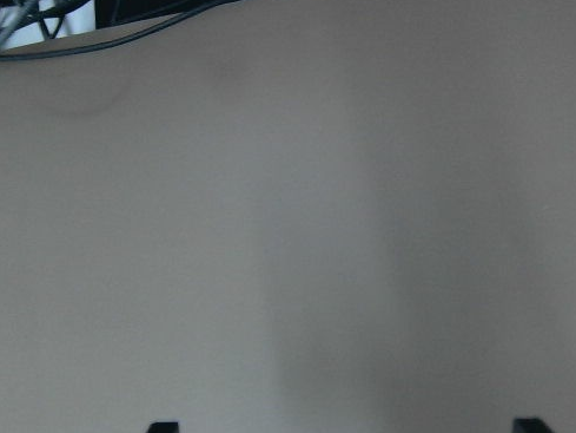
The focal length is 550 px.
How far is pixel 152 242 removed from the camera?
383 mm

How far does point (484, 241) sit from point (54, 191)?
309 millimetres

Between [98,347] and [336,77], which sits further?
[336,77]

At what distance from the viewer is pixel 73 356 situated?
35.2 centimetres

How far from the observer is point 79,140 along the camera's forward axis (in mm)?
429

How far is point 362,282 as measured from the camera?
353 millimetres

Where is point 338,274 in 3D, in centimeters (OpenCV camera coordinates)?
(3.3, 3.8, 35.8)

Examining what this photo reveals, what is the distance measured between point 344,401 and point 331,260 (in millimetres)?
91

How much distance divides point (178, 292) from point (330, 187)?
5.00 inches

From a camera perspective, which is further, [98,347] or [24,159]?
[24,159]

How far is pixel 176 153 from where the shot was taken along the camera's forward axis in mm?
414

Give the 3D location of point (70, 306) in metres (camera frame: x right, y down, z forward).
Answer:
(-0.146, 0.060, 0.369)

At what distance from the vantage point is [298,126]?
413mm

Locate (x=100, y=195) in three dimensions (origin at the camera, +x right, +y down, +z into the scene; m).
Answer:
(-0.137, -0.015, 0.405)

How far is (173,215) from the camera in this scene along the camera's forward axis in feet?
1.283

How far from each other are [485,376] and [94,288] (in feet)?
0.844

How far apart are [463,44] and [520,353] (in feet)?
0.777

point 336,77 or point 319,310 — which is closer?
point 319,310

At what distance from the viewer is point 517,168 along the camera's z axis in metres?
0.376

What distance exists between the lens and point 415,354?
329 millimetres

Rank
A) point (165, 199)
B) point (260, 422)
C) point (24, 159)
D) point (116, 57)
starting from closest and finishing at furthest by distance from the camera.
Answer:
point (260, 422)
point (165, 199)
point (24, 159)
point (116, 57)

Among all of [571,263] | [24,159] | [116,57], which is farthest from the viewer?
[116,57]

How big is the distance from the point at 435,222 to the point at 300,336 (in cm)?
11.8
